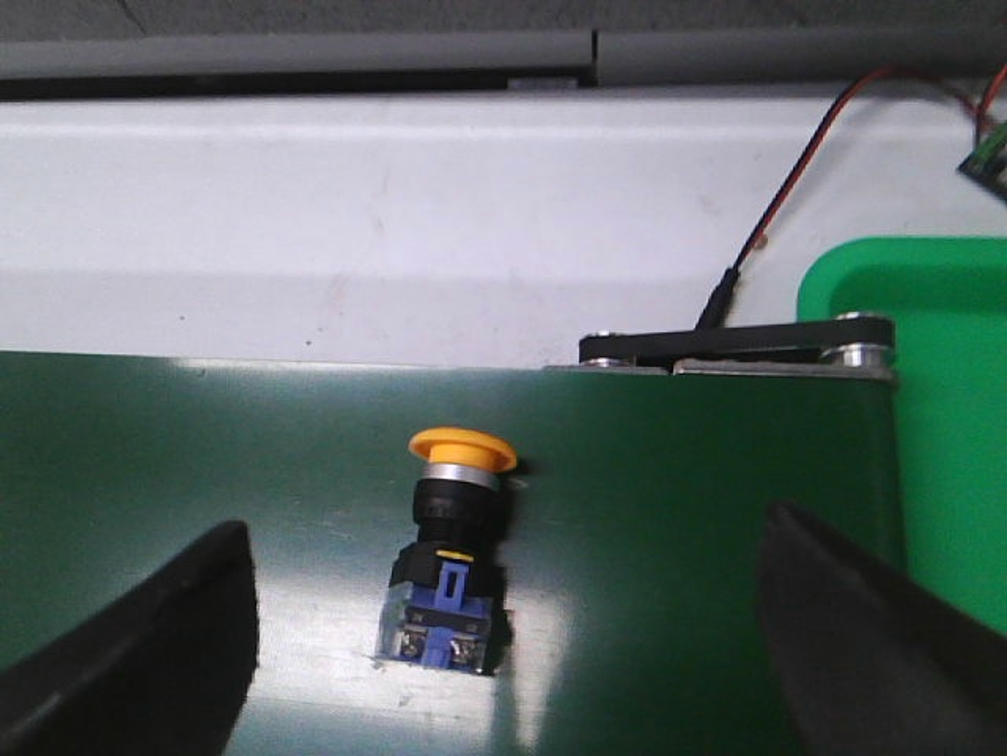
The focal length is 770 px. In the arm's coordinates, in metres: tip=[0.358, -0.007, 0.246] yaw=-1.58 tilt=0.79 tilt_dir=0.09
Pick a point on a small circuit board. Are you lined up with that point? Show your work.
Small circuit board: pixel (984, 166)
Spot straight below the gripper: (568, 652)
Gap right in the image: about 0.205 m
Gap up in the image: about 0.215 m
Image right, in the arm's axes = (cos(yaw), sin(yaw)) = (cos(-1.58), sin(-1.58)) = (-0.009, -1.000)
Image up, in the arm's axes = (-sin(yaw), cos(yaw)) = (1.000, -0.009)
Move = gap right * image right + gap up * image up = 0.205 * (-0.009, -1.000) + 0.215 * (1.000, -0.009) = (0.213, -0.207) m
Goal = tip + move = (0.358, -0.007) + (0.213, -0.207) = (0.571, -0.214) m
Length of the move = sqrt(0.213^2 + (-0.207)^2) = 0.297 m
Lined up (within 0.02 m)? 0.297 >= 0.02, so no
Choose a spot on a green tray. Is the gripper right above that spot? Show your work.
Green tray: pixel (941, 287)
Spot straight below the gripper: (568, 652)
Gap right in the image: about 0.168 m
Gap up in the image: about 0.149 m
Image right, in the arm's axes = (cos(yaw), sin(yaw)) = (cos(-1.58), sin(-1.58)) = (-0.009, -1.000)
Image up, in the arm's axes = (-sin(yaw), cos(yaw)) = (1.000, -0.009)
Move = gap right * image right + gap up * image up = 0.168 * (-0.009, -1.000) + 0.149 * (1.000, -0.009) = (0.147, -0.169) m
Goal = tip + move = (0.358, -0.007) + (0.147, -0.169) = (0.505, -0.176) m
Length of the move = sqrt(0.147^2 + (-0.169)^2) = 0.224 m
Lined up (within 0.02 m)? 0.224 >= 0.02, so no
